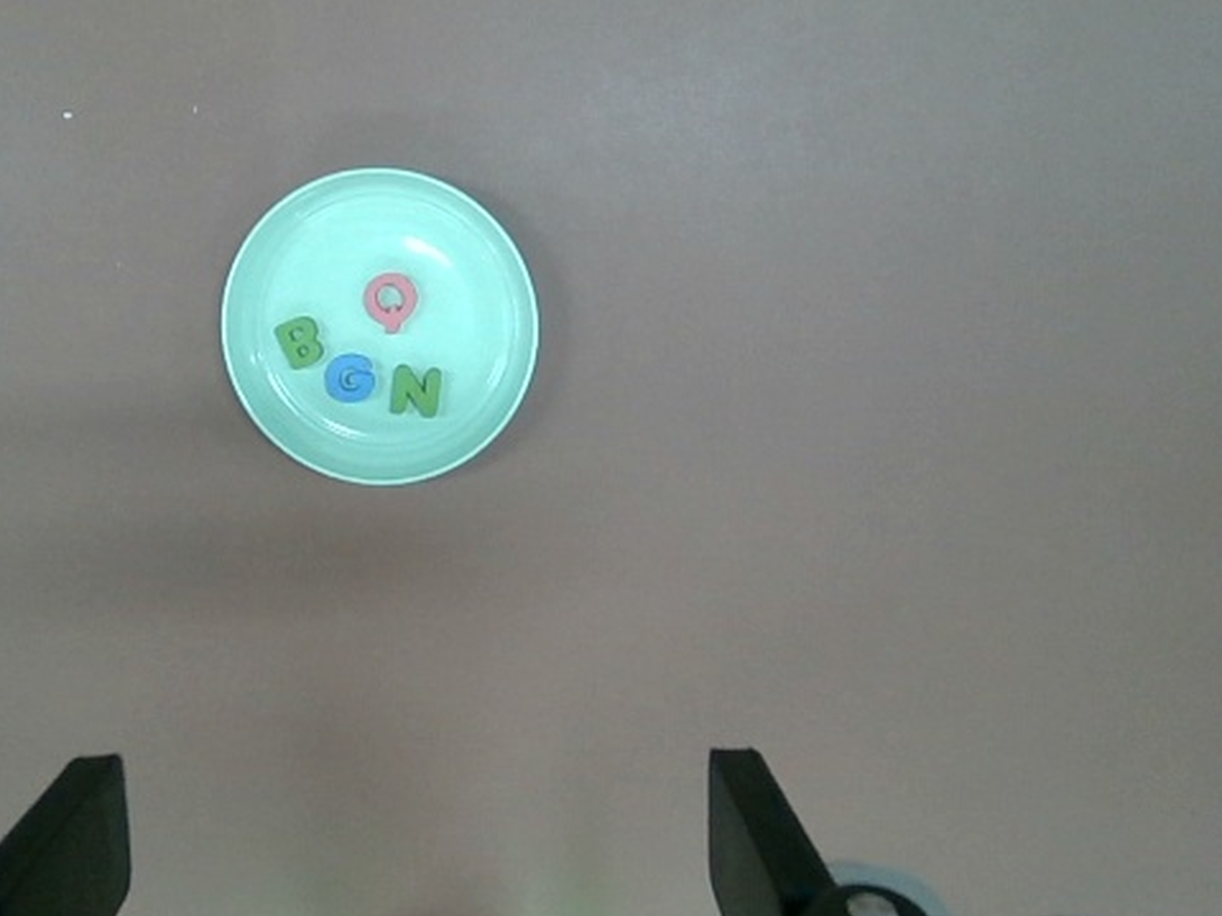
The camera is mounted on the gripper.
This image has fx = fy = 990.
Is it left or right that the green plate at column 378, row 302 needs to move in order to be horizontally centred in the image?
right
Is the green plate at column 378, row 302 thinner than 30 cm in width? Return a boolean.
true
Is it left or right that the small green letter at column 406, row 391 needs to move in order to be horizontally centred in the image?
right
